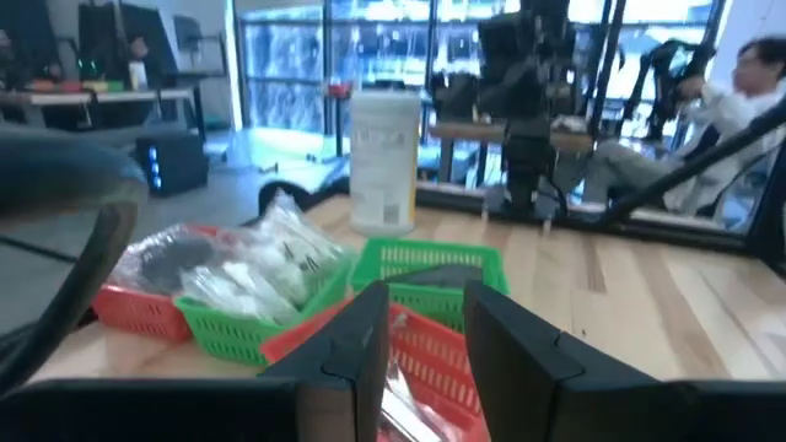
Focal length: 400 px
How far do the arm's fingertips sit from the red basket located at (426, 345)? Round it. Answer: 9in.
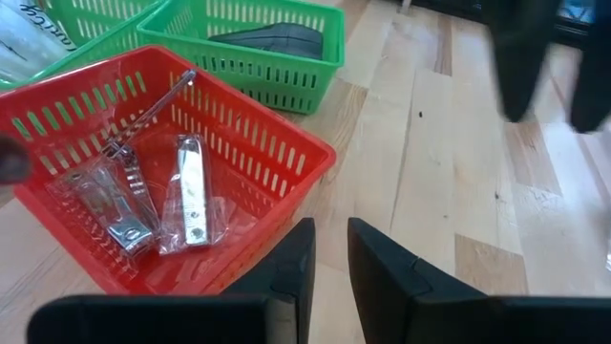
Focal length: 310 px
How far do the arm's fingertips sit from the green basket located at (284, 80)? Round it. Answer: 6in.
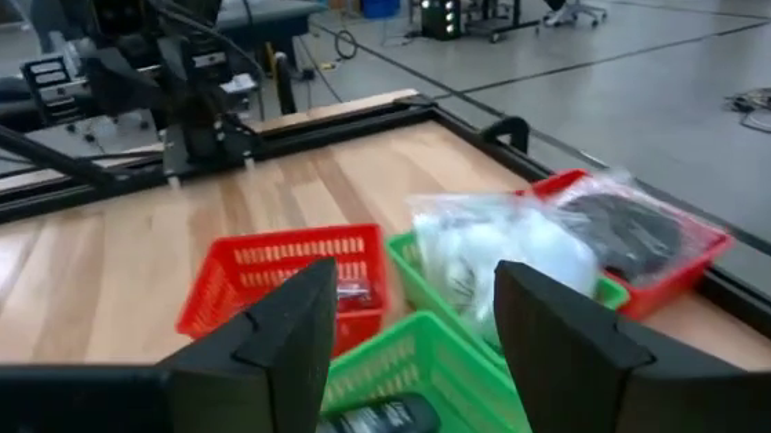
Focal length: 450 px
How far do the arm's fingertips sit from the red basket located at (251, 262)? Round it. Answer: 13in.
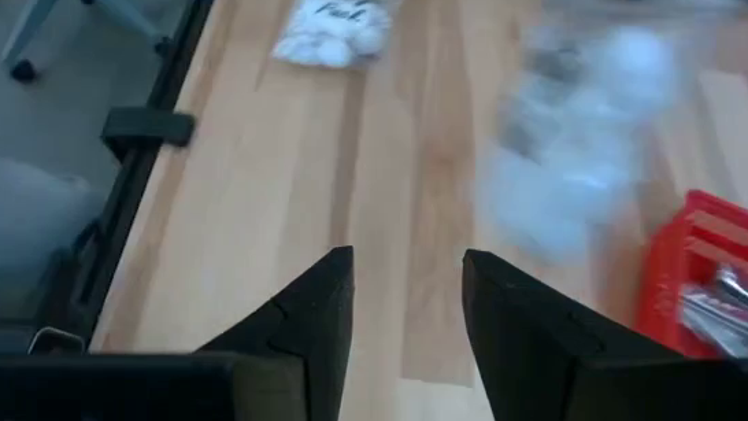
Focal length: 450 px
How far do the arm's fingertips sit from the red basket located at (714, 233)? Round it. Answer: 12in.
